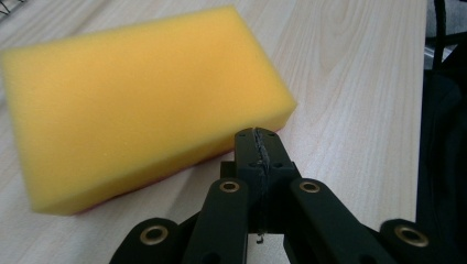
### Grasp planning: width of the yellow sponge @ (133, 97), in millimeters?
75

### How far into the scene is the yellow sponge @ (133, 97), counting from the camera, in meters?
0.102

